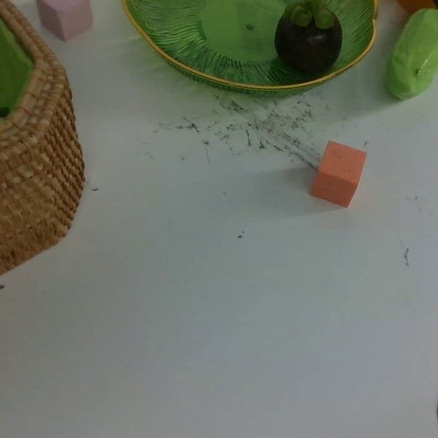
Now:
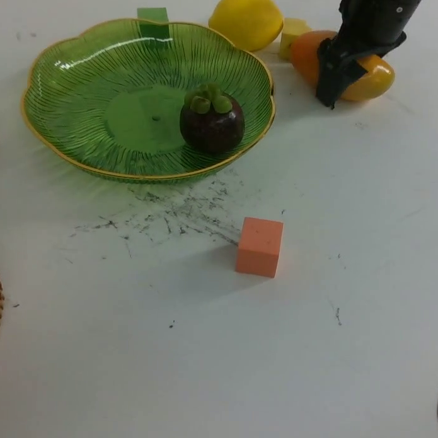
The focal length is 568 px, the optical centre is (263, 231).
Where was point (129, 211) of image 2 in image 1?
[212, 117]
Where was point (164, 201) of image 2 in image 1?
[247, 113]
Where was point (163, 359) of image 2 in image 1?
[228, 266]
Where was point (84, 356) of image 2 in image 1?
[153, 249]
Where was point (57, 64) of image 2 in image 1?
out of view
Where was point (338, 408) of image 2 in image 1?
[393, 345]
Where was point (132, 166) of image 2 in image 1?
[220, 72]
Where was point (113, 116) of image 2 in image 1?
[208, 18]
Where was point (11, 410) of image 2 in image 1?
[80, 286]
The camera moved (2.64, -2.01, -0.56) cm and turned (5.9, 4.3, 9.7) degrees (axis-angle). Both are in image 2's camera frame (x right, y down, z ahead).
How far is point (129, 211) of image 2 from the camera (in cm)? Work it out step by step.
Match in image 1: (212, 117)
Lens distortion: small
Corrected for the turn = (212, 117) rotated by (-5.9, -4.3, -9.7) degrees = (156, 189)
Shift in x = 156 - 129 = 27 px
Pixels from centre = 156 - 263 = -107 px
Depth = (focal length * move right - pixels from centre * move ahead) / shift = (568 * 2.64 - (-107) * (-0.56)) / 27 = (1499.52 - 59.92) / 27 = 1439.6 / 27 = 53.3 cm
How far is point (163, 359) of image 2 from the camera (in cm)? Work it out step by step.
Match in image 1: (228, 266)
Lens distortion: small
Corrected for the turn = (228, 266) rotated by (-5.9, -4.3, -9.7) degrees = (196, 335)
Shift in x = 196 - 163 = 33 px
Pixels from centre = 196 - 263 = -67 px
Depth = (focal length * move right - pixels from centre * move ahead) / shift = (568 * 2.64 - (-67) * (-0.56)) / 33 = (1499.52 - 37.52) / 33 = 1462 / 33 = 44.3 cm
